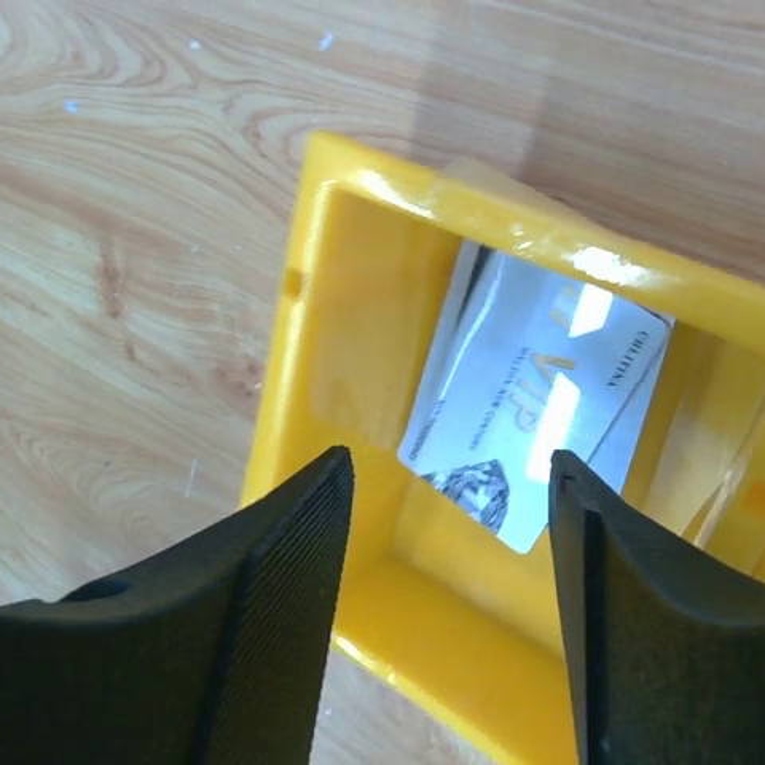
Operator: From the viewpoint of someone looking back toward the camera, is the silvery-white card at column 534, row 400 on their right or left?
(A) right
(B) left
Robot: B
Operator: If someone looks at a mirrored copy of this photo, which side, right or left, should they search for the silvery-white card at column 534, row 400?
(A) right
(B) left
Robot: B
